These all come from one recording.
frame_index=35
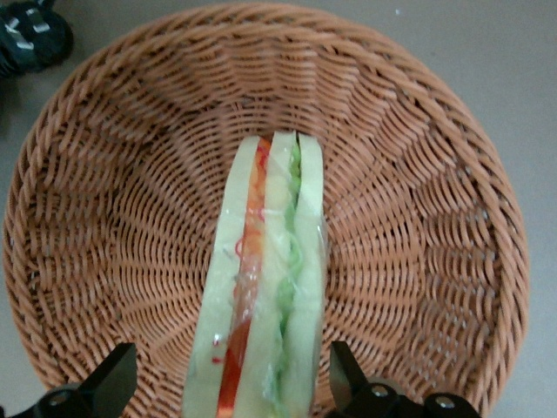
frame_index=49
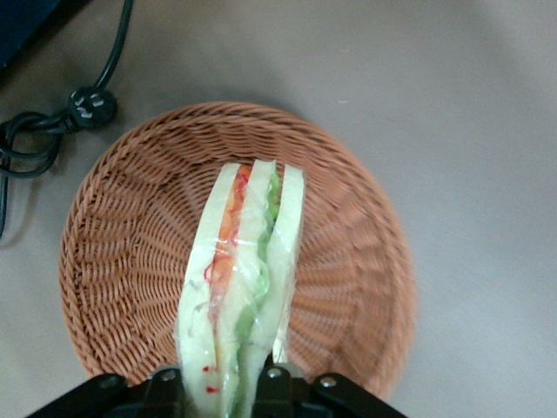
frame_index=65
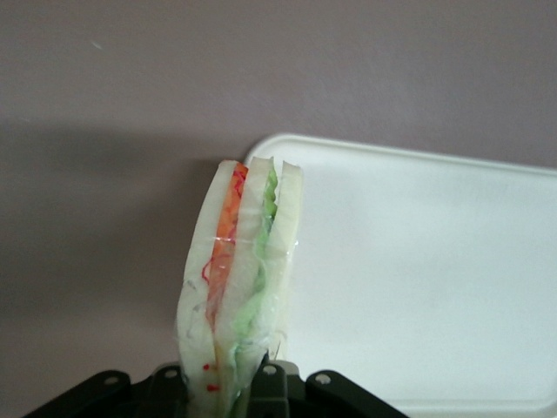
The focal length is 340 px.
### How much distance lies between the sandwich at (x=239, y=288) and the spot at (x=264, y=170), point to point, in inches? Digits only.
2.9

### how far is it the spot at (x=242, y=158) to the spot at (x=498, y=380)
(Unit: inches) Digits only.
13.8

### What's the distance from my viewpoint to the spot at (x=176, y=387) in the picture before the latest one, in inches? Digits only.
4.1

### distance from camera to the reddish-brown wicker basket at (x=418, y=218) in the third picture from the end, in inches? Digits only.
8.0

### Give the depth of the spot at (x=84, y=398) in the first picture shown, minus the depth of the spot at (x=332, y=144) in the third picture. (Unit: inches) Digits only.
-6.4

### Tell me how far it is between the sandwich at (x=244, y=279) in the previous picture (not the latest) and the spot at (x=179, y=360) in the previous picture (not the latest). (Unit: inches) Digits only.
1.5

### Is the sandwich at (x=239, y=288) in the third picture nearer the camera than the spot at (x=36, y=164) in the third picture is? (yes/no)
yes

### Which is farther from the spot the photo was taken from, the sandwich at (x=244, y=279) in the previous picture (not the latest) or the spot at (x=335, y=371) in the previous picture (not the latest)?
spot at (x=335, y=371) in the previous picture (not the latest)

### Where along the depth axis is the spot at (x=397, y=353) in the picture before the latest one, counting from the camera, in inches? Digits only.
9.4

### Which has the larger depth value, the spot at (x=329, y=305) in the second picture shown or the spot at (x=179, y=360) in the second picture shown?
spot at (x=329, y=305) in the second picture shown

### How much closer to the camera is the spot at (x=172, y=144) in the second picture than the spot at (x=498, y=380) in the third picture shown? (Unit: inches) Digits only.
2.9

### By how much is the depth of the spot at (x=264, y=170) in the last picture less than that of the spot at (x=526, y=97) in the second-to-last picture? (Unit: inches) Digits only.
3.1

